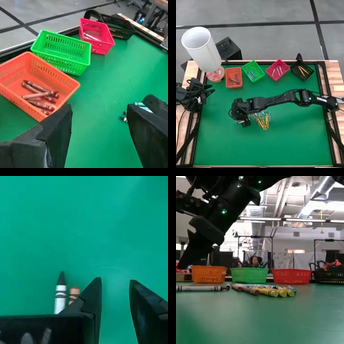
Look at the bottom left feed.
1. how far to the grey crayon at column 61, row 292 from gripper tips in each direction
0.047 m to the left / 0.019 m down / 0.021 m forward.
